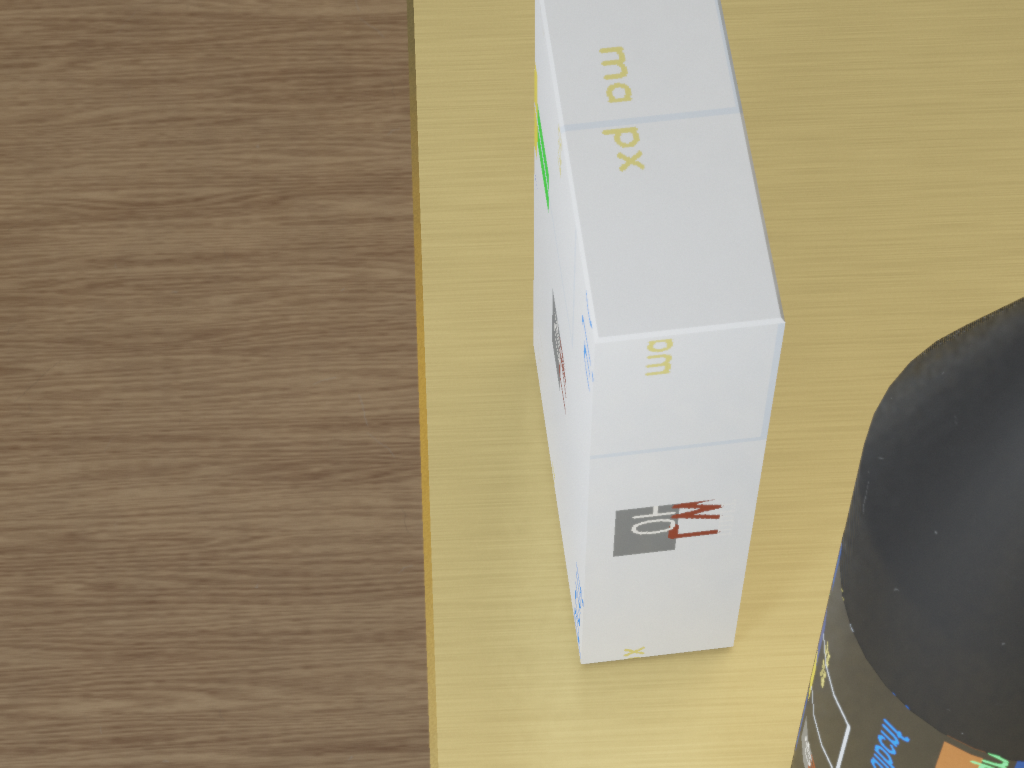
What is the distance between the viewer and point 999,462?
0.455 meters

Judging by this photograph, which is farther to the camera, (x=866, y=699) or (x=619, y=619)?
(x=619, y=619)

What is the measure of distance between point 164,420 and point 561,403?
3.421ft

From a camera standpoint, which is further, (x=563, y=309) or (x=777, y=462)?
(x=777, y=462)

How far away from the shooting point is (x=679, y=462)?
0.589 meters

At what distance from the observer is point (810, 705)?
1.897 ft

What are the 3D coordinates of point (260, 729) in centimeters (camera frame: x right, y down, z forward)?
(-14.3, 19.6, 156.6)

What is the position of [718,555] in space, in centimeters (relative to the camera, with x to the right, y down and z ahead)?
(4.7, 3.9, 63.2)

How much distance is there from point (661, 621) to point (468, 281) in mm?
120

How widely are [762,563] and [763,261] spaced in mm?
159

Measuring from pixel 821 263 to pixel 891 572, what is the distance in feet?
0.852

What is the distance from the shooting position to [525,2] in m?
0.776

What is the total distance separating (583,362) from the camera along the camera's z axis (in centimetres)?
57.1

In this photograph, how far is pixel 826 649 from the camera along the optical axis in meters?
0.548

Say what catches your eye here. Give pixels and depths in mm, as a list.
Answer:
- box (650, 319): 542 mm

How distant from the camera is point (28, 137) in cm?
176.6

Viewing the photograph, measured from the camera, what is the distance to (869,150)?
75.1 cm

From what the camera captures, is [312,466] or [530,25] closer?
[530,25]
